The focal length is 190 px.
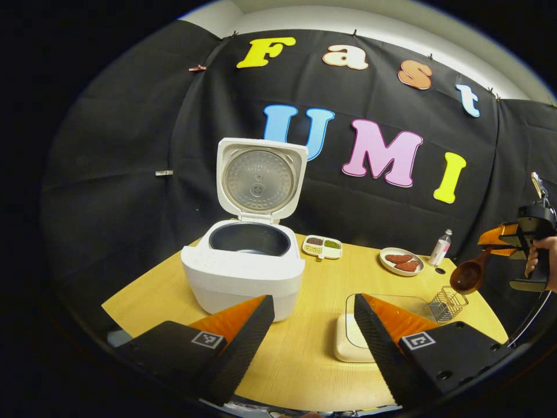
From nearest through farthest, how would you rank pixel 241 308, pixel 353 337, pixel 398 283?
pixel 241 308
pixel 353 337
pixel 398 283

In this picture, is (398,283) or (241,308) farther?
(398,283)

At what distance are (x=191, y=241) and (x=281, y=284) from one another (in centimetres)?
88.8

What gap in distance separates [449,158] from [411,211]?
1.240 ft

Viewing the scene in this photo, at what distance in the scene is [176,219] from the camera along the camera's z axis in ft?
3.08

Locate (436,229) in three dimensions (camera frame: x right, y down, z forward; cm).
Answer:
(77.9, 11.3, 67.7)

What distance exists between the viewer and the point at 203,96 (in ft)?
2.59

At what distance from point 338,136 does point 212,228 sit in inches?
26.12

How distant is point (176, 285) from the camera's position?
415 millimetres

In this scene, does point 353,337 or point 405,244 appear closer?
point 353,337

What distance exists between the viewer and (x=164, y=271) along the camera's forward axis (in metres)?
0.46

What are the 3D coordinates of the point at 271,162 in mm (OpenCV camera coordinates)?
(-21, -138, 478)

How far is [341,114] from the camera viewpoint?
70.2 cm

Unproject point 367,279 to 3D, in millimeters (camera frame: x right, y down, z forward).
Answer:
(281, 264, 512)

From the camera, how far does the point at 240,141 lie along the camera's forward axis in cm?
44.5

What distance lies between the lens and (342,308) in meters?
0.39

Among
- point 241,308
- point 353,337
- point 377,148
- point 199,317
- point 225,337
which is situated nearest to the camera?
point 225,337

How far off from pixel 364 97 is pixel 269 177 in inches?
25.32

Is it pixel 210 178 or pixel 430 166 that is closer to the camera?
pixel 430 166

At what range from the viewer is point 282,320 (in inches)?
13.85

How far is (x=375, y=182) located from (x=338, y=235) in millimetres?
346

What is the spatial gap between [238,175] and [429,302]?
713mm

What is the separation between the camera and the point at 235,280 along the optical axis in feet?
0.89
